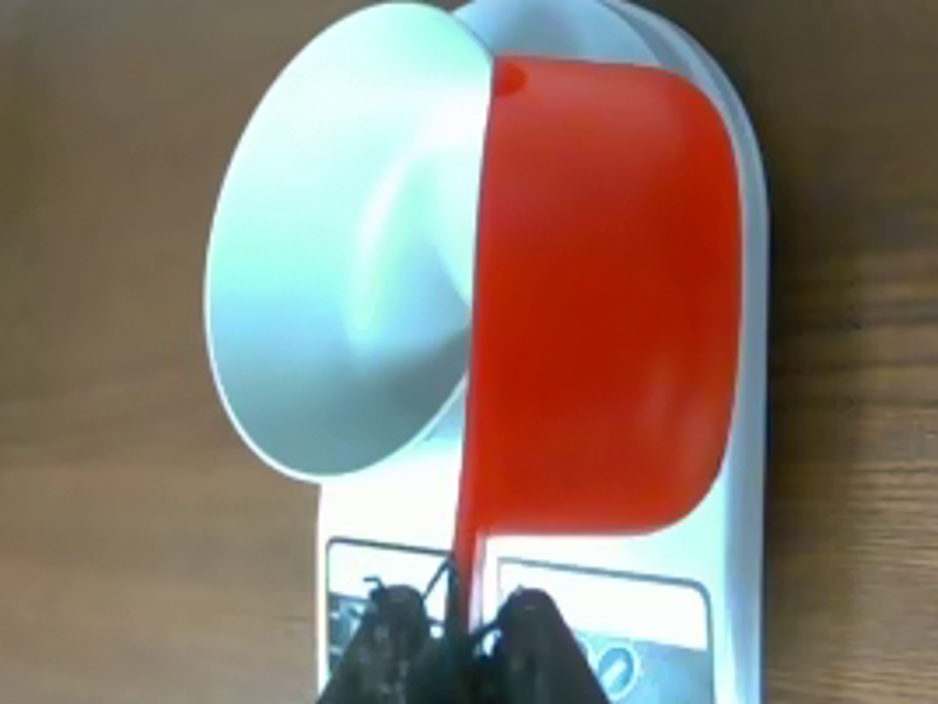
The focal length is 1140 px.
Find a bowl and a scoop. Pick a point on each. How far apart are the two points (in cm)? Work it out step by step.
Bowl: at (355, 232), depth ≈ 34.1 cm
Scoop: at (596, 302), depth ≈ 9.9 cm
Gap in the image plane ≈ 4.9 cm
Depth gap = 34.1 - 9.9 = 24.2 cm
Total distance = sqrt(gap in the image plane^2 + depth gap^2) = sqrt(4.9^2 + 24.2^2) = 24.7 cm
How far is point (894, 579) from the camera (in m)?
0.256
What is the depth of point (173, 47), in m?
0.547
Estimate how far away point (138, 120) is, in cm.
55.7
